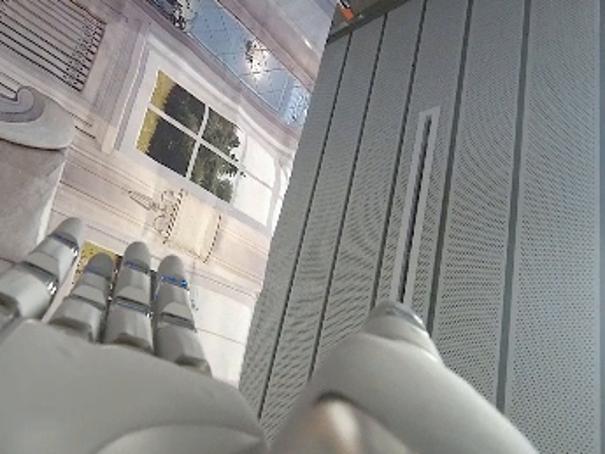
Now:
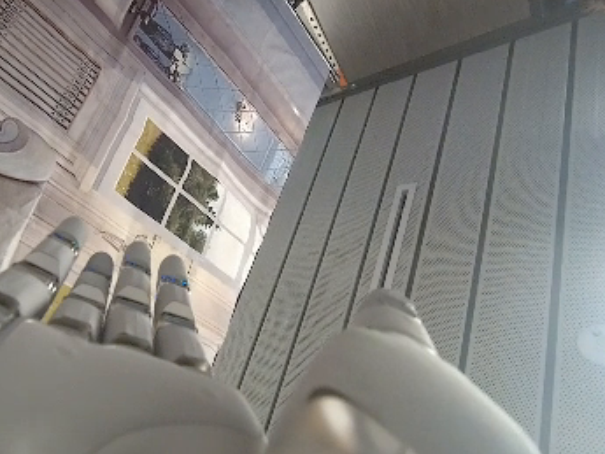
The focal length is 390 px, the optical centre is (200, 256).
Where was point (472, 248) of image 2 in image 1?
[508, 161]
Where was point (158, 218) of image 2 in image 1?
[182, 171]
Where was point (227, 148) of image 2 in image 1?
[241, 91]
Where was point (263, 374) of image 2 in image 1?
[301, 323]
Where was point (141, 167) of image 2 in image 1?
[158, 121]
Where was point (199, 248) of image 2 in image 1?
[226, 197]
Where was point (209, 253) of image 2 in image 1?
[237, 201]
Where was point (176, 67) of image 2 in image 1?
[180, 13]
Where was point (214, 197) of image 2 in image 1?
[235, 144]
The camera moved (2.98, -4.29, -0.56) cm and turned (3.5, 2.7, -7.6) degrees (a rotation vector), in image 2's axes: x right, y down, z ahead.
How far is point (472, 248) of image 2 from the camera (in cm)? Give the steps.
Same point in image 1: (508, 161)
Lens distortion: small, but non-square pixels can throw off triangulation
Estimated depth ≈ 116.8 cm
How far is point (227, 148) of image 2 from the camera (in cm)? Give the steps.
Same point in image 1: (241, 91)
Lens distortion: small, but non-square pixels can throw off triangulation
Estimated depth ≈ 89.8 cm
